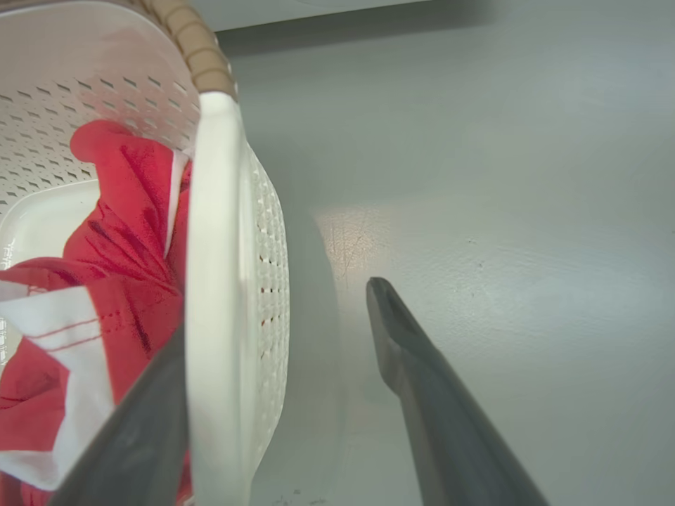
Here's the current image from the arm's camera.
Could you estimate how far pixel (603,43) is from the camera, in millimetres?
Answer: 232 mm from the camera.
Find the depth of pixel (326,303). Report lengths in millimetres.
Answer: The camera is 228 mm from pixel (326,303).
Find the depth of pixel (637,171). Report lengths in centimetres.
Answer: I'd estimate 21.6 cm.
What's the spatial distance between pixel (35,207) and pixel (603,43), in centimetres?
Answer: I'd say 41.1 cm.
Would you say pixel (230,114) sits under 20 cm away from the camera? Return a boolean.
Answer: true
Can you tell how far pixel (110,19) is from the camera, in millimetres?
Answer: Roughly 123 mm.
